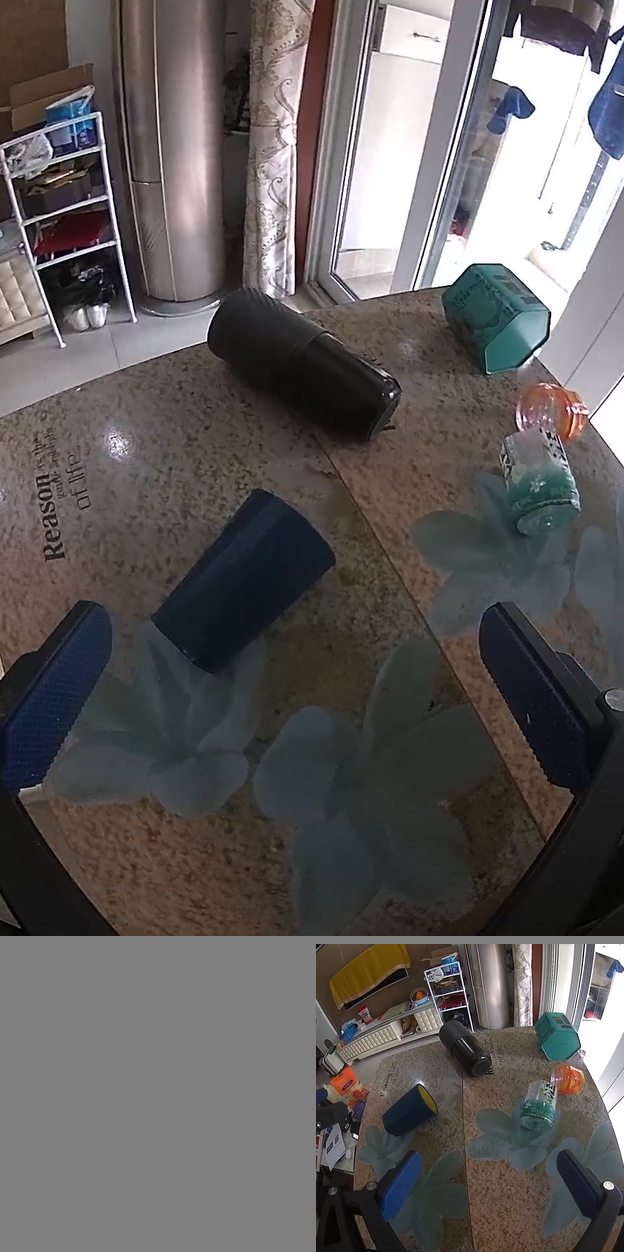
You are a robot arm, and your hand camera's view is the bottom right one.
**Is the spot at (407, 1148) farther from the camera than the spot at (582, 1224), or is it the other way around?**
spot at (407, 1148)

**Estimate depth: the orange jar @ (568, 1079). (Unit: centimeters) No need to be exact. Leave out the unit.**
27

**farther from camera: the spot at (604, 1095) than the speckled table @ (502, 1189)?**
yep

**From where this photo was taken, how far away is the spot at (462, 1199)? (Unit: centimeters) No need to be exact. Leave out the unit.**
26

**What is the depth value of the spot at (607, 1104)? (Unit: centimeters) No need to be exact. Leave out the unit.**
60

**Tell me if the spot at (487, 1242) is beyond 10 cm from the camera.**
yep

**From this vantage point, how far off is the spot at (511, 971)? (Unit: centimeters) No need to be exact. Leave out the unit.**
115

